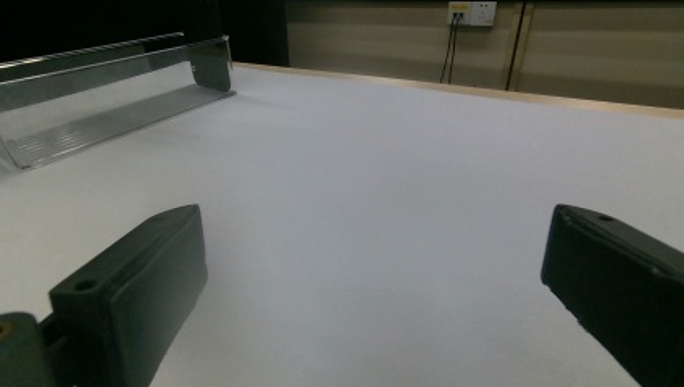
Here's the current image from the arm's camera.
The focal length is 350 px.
The distance from the camera to the tray at (104, 105) is thirty-four centimetres.
The distance separating the tray at (104, 105) and the spot at (141, 349) is roughly thirty-six centimetres.
Measured from the camera, the closer of the spot at (363, 341) and the spot at (220, 54) is the spot at (363, 341).
The actual distance between the spot at (220, 54) and the spot at (554, 324) is close to forty-three centimetres.
The distance of the spot at (417, 163) from the spot at (352, 113) is about thirteen centimetres.
Between the spot at (352, 113) and the spot at (554, 324), the object deeper in the scene is the spot at (352, 113).
The picture puts the spot at (417, 163) at a depth of twenty-nine centimetres.
The distance between the lens and the spot at (141, 349) is six centimetres.
